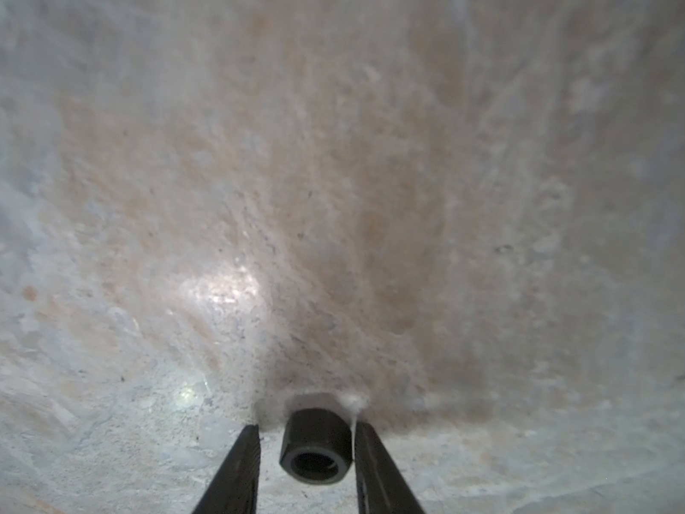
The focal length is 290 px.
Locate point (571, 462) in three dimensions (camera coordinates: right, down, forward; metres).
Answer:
(0.073, 0.062, 0.099)

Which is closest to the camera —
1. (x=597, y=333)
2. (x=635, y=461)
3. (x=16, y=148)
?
(x=16, y=148)

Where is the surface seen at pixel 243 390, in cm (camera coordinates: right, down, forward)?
(-3.2, 4.0, 8.7)

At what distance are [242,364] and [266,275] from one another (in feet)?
0.102

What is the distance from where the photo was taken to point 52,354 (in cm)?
8.1

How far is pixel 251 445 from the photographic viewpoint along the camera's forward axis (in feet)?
0.255

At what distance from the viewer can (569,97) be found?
0.056 m

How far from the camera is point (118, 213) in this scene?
0.062 m

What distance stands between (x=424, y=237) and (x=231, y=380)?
0.226 feet

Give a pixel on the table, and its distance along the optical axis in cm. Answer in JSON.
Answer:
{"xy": [311, 178], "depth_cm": 6.0}

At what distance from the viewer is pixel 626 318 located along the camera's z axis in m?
0.075

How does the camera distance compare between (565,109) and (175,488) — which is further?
(175,488)

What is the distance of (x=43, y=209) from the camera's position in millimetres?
62

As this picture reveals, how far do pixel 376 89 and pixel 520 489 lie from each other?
13.1cm

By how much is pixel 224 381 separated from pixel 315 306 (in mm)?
41

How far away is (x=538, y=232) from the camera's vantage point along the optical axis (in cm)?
6.6

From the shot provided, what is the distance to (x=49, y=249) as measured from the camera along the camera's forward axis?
0.216 feet

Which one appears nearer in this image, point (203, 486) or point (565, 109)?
point (565, 109)
